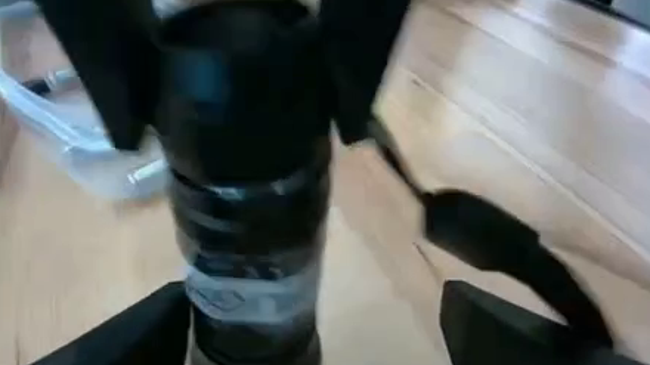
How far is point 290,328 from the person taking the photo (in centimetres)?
9.0

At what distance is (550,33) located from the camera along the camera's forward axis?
14.01 inches

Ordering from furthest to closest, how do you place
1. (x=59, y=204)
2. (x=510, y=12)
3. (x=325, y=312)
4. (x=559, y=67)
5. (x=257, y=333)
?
(x=510, y=12) > (x=559, y=67) > (x=59, y=204) > (x=325, y=312) > (x=257, y=333)

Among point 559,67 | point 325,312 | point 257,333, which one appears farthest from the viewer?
point 559,67

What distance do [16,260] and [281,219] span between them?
13.7cm

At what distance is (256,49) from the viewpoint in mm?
61

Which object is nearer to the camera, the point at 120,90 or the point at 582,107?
the point at 120,90

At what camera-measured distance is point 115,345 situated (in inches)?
2.69

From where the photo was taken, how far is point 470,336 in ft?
0.31

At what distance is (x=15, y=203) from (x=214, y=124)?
6.47 inches

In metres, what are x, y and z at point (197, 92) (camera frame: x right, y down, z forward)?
(-0.017, -0.012, 0.063)

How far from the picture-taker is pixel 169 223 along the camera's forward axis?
0.602 feet

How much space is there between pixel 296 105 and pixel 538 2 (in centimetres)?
39.7

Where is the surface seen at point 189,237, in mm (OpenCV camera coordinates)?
(-23, 9, 80)

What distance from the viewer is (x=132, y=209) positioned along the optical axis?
18.8 centimetres

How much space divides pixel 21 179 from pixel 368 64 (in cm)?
18.8

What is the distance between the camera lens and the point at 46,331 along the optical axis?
142mm

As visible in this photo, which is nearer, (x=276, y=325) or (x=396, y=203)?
(x=276, y=325)

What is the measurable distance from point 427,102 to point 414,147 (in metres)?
0.04

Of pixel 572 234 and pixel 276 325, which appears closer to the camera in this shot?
pixel 276 325

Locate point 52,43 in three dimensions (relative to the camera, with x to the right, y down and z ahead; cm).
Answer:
(-17.4, -8.9, 29.3)

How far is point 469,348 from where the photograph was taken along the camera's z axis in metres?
0.09

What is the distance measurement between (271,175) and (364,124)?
16 millimetres
